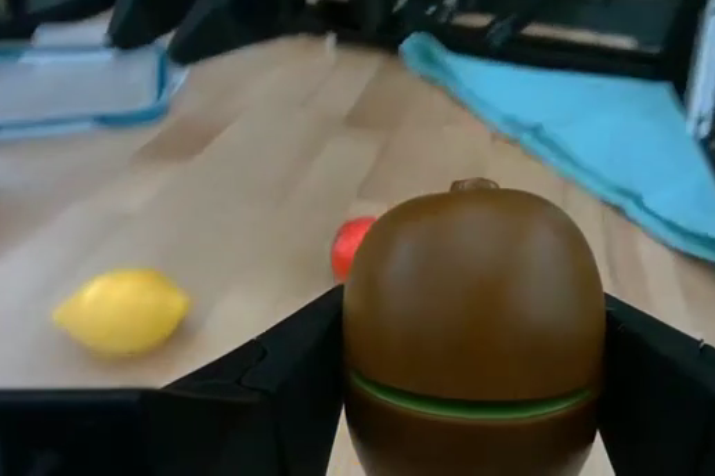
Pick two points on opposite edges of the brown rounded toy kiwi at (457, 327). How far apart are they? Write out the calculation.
Real size ≈ 4.8 cm
Opposite edges: (343, 327), (605, 327)
Apparent size = 605 − 343 = 262 px
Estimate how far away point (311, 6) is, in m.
0.272
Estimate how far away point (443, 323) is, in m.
0.074
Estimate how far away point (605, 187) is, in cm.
36.9
